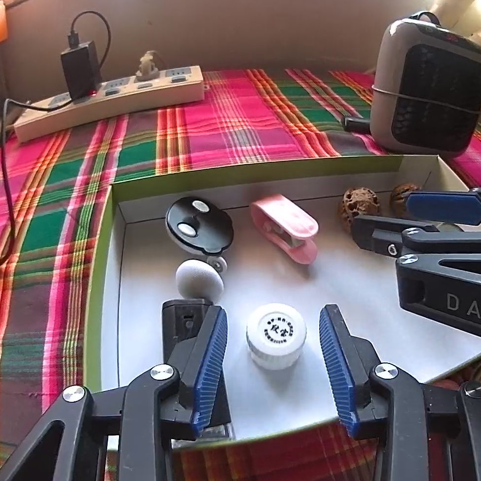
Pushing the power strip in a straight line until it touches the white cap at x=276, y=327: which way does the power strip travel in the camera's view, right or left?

right

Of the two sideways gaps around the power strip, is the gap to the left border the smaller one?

yes

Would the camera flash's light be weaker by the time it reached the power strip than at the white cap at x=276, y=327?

yes

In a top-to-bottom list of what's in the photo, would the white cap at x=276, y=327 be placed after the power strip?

yes

